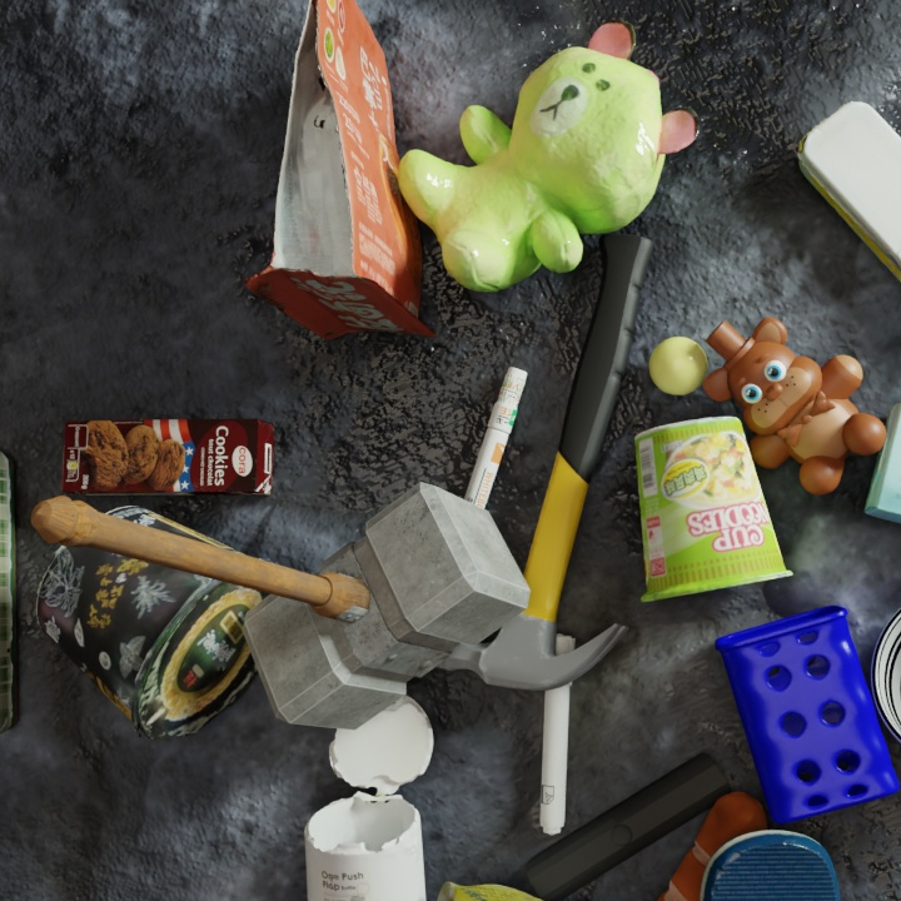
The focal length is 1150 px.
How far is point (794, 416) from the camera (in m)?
0.725
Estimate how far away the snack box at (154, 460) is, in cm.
81.8
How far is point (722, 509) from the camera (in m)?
0.695
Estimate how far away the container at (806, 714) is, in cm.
73.2
